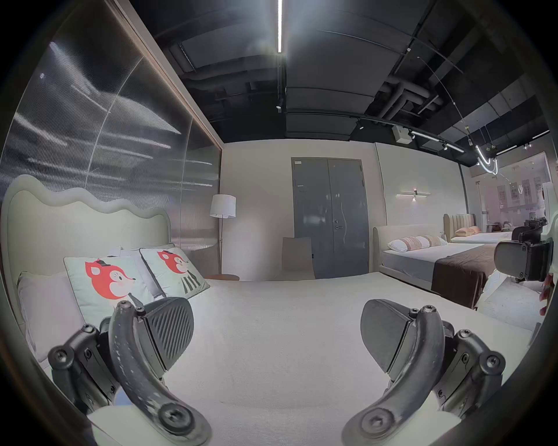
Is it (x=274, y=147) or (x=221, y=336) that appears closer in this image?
(x=221, y=336)

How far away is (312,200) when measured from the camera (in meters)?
2.95

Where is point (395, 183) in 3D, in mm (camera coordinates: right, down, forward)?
(2490, -847, 2920)

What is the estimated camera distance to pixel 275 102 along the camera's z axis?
298.8cm

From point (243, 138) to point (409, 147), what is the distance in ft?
13.12

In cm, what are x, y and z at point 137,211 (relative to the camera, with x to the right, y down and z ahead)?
(-111.3, -8.6, 98.2)

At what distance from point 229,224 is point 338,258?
2086 millimetres

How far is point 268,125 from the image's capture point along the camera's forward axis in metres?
3.06

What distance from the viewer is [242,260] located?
2816 mm

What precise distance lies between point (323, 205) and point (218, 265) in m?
2.15

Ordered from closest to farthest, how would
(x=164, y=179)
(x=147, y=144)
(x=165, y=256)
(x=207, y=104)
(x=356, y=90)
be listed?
(x=165, y=256)
(x=147, y=144)
(x=164, y=179)
(x=356, y=90)
(x=207, y=104)

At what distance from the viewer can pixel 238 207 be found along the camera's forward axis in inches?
114.93

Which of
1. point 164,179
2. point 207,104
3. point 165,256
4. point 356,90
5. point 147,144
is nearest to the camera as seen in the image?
point 165,256

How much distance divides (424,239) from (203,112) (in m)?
5.41

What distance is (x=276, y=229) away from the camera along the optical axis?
2898 millimetres

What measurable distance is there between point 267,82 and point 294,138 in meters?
1.29

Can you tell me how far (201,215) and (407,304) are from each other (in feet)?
8.27

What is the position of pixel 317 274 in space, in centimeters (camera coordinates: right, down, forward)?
(68.4, 94.9, 286.4)

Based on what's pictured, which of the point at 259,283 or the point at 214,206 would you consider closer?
the point at 259,283

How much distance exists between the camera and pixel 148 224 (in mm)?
1095

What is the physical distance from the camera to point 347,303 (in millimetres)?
789

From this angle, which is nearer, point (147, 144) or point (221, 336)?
point (221, 336)

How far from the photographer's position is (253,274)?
9.193ft
